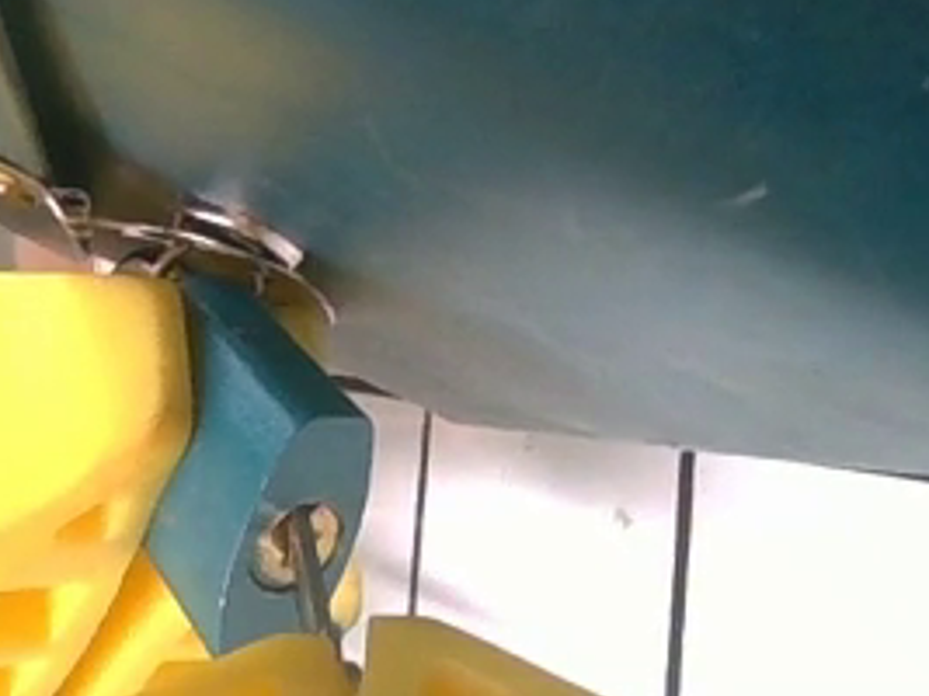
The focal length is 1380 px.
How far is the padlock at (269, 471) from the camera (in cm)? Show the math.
True size ≈ 1.6 cm
Edge pixels: (178, 459), (368, 486)
Apparent size = √((368 − 178)² + (486 − 459)²) = 192 px
Distance = focal length × true size ÷ apparent size = 1380 × 1.6 ÷ 192 = 11.5 cm
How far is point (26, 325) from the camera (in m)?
0.12
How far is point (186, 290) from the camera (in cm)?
11.7
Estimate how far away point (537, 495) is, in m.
0.26
